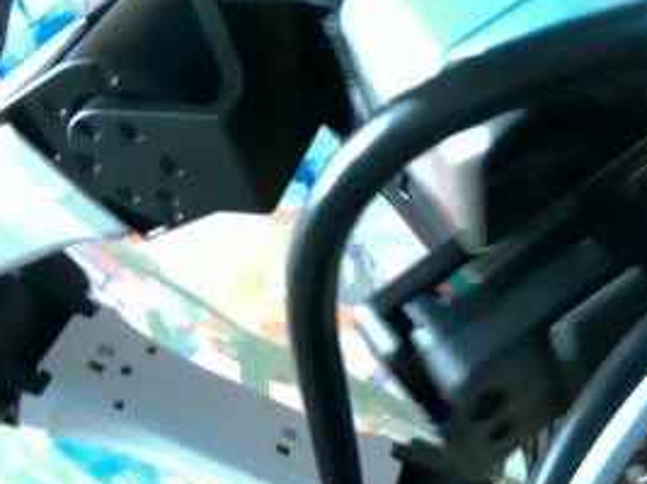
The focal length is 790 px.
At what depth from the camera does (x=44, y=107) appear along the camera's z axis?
0.240 metres

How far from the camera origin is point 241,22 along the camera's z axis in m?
0.208

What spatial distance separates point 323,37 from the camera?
21.9cm

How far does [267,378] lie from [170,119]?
3.312ft

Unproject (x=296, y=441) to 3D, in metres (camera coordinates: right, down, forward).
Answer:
(-0.013, 0.112, 0.445)

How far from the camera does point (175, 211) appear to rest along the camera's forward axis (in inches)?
9.55

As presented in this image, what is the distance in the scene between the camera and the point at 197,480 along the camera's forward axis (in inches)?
17.25

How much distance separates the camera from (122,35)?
0.227 metres

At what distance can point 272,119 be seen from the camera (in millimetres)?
223

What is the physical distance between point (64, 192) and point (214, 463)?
21.5 centimetres

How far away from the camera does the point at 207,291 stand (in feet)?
3.796

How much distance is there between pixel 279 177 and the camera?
0.751 ft

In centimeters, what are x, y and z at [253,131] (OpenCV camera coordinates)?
(-1.7, -2.9, 21.8)

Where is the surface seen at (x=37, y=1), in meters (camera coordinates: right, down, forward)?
(-0.329, -0.285, 1.036)

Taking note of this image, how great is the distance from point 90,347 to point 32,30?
2.364ft

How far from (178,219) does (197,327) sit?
3.177 feet
